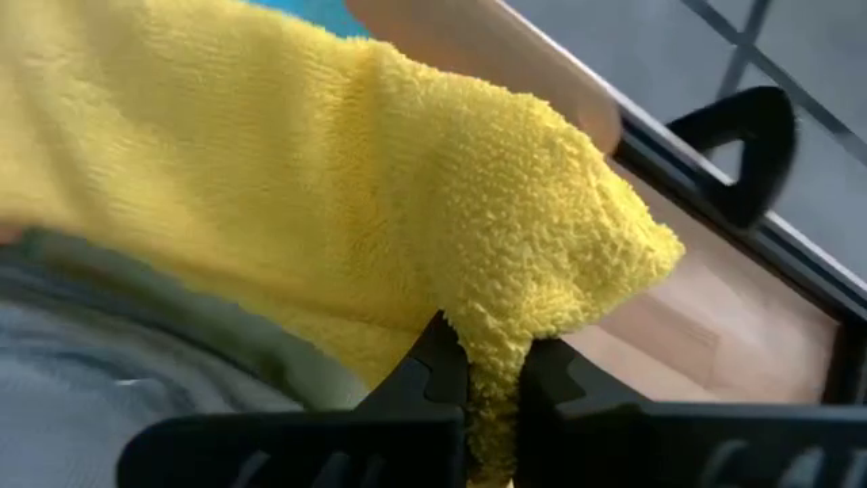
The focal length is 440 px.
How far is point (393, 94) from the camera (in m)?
0.107
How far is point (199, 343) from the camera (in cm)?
17.9
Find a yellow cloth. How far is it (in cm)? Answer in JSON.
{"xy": [359, 191], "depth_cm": 11.2}
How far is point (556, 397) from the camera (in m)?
0.061
